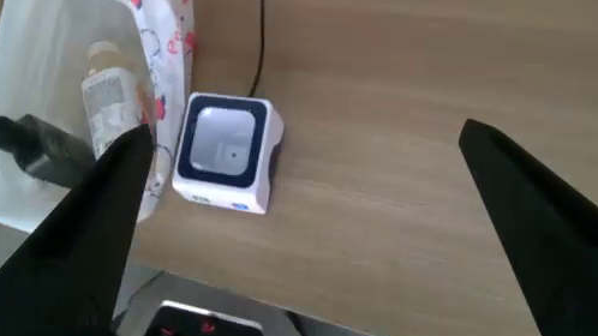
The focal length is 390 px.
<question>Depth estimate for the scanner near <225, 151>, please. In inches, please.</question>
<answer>About 15.4in</answer>
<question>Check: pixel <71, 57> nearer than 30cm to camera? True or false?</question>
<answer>False</answer>
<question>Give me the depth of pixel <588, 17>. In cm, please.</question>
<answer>About 44.4cm</answer>
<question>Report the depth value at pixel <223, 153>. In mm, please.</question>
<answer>About 391mm</answer>
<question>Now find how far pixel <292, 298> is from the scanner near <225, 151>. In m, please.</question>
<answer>About 0.162m</answer>
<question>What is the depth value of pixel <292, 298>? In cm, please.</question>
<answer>About 40.0cm</answer>
